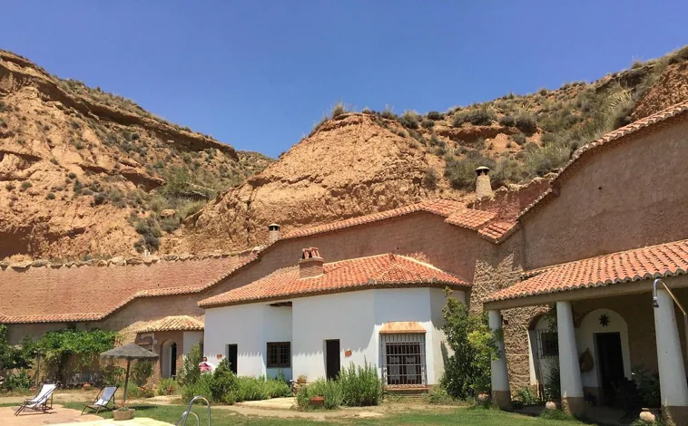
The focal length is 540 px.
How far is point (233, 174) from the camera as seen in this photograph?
5809 cm

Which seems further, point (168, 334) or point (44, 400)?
point (168, 334)

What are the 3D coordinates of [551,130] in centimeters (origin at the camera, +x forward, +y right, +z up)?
(3528, 1360, 545)

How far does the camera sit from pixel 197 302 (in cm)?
2697

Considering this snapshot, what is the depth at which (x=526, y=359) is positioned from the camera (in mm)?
16234

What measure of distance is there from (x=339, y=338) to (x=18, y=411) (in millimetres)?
9965

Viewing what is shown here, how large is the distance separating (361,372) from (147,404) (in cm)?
761

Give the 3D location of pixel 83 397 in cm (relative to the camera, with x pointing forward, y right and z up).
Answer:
(2242, -1084, -770)

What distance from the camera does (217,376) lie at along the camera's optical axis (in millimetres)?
18094

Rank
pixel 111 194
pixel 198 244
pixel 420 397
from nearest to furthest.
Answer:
pixel 420 397 < pixel 198 244 < pixel 111 194

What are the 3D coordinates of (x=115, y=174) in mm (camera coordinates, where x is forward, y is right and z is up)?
(45750, -19416, 3281)

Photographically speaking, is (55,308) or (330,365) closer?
(330,365)

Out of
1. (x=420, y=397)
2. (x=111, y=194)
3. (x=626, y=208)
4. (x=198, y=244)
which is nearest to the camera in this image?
(x=626, y=208)

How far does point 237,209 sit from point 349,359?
56.3 ft

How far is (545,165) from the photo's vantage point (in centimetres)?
2766

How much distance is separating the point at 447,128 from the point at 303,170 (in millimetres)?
10537

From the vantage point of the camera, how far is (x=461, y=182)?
30672 millimetres

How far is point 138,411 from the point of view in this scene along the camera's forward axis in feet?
52.8

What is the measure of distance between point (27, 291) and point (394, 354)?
22.9 m

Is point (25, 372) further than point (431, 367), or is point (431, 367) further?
point (25, 372)

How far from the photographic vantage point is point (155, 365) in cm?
2534

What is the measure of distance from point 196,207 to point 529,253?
1082 inches

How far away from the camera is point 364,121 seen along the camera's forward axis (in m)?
32.8
